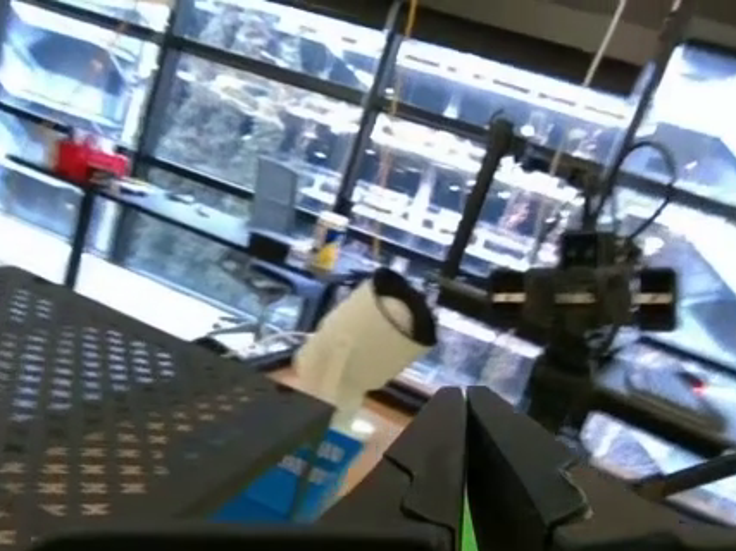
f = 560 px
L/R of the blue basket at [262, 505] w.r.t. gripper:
left
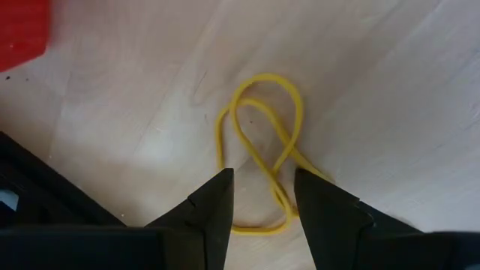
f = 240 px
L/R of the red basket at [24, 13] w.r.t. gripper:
left
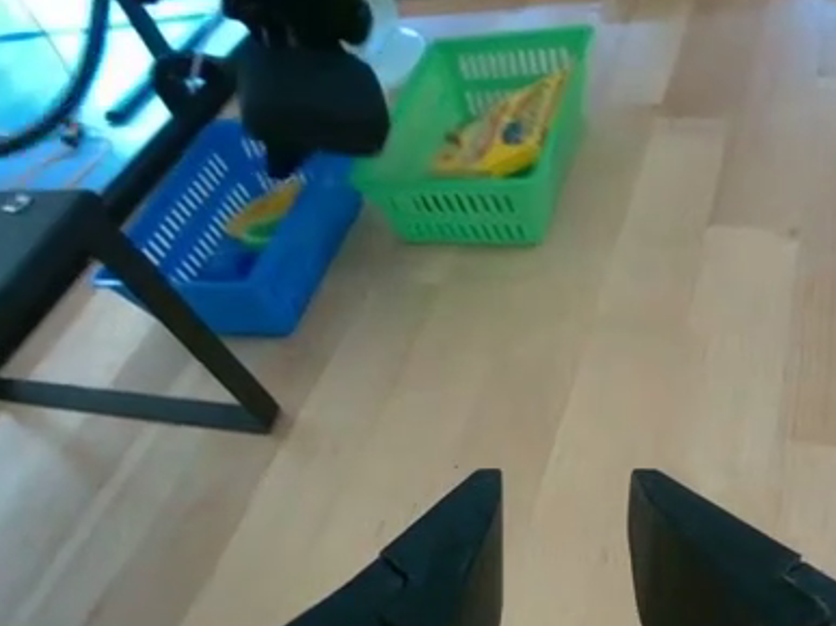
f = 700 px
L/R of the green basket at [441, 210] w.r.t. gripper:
left
